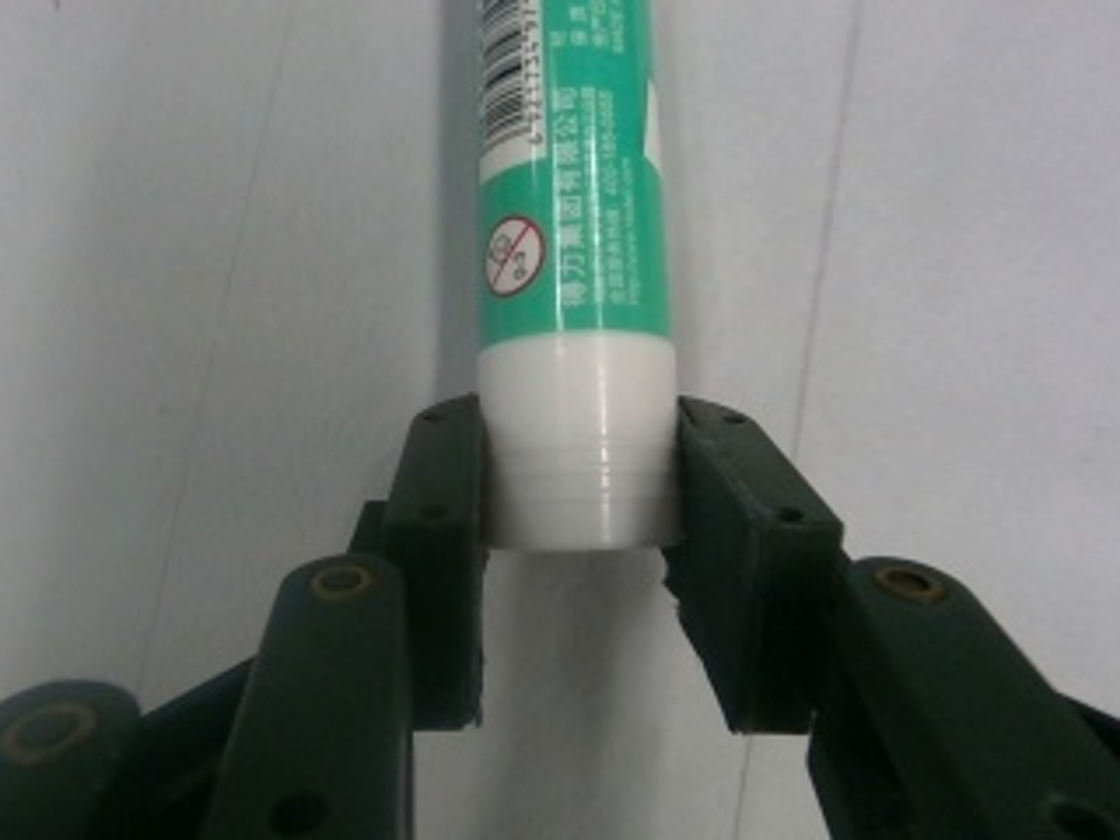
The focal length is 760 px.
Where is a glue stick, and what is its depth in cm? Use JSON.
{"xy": [575, 313], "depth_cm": 8.7}
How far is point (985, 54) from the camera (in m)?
0.13
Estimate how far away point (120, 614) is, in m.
0.11
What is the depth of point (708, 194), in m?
0.12
